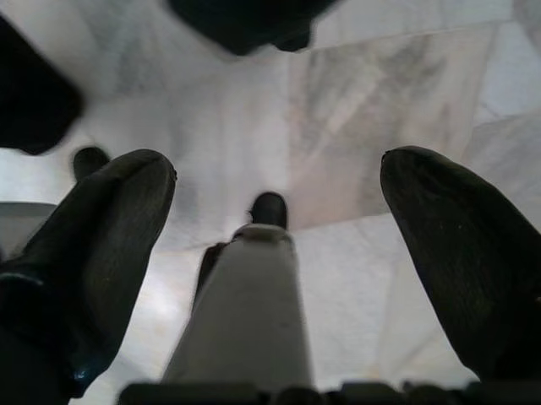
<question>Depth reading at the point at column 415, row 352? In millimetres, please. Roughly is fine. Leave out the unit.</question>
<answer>687</answer>
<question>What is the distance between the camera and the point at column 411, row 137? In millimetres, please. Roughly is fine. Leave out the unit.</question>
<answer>629</answer>
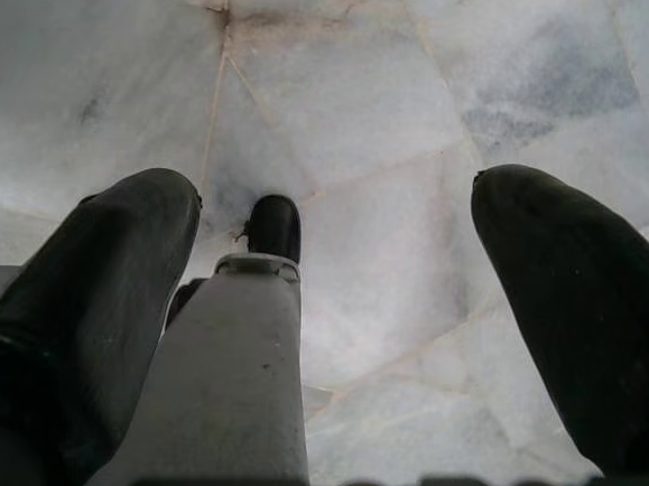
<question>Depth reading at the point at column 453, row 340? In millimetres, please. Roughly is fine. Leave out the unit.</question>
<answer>684</answer>
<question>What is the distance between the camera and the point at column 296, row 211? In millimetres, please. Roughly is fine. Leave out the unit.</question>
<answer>642</answer>
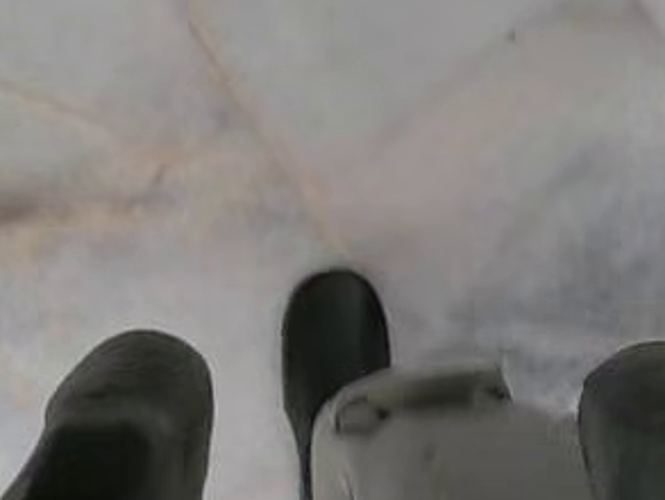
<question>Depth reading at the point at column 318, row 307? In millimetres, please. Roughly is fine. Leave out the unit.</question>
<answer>601</answer>
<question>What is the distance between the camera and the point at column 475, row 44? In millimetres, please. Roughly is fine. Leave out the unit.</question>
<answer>617</answer>
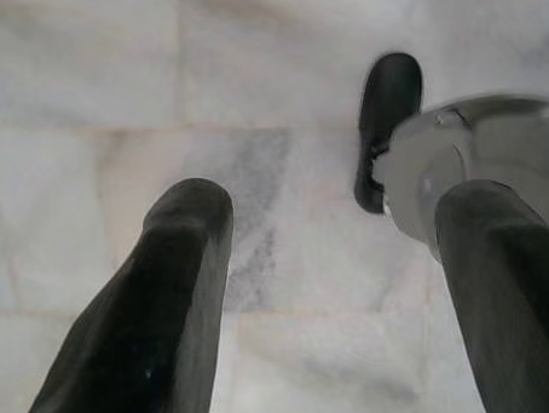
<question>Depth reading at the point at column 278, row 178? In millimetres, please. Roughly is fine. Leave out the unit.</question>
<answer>614</answer>
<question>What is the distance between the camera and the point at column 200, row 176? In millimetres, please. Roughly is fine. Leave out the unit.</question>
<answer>621</answer>
